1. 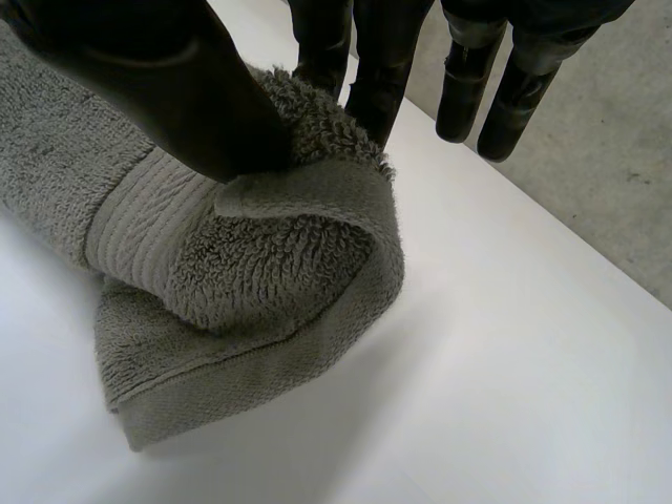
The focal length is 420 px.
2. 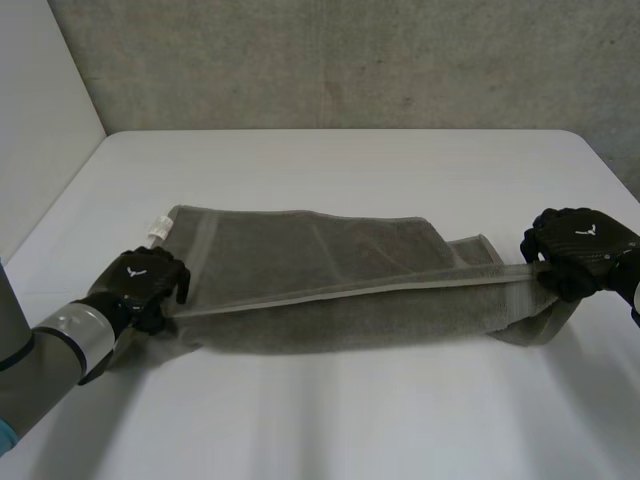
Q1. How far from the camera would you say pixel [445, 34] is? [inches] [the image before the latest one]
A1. 25.5

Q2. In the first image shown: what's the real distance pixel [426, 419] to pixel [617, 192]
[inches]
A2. 18.4

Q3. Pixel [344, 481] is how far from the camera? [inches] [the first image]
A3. 10.4

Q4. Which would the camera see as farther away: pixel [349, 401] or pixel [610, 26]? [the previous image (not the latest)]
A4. pixel [610, 26]

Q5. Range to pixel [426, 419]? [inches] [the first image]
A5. 12.3

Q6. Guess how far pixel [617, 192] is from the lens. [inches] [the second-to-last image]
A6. 22.6

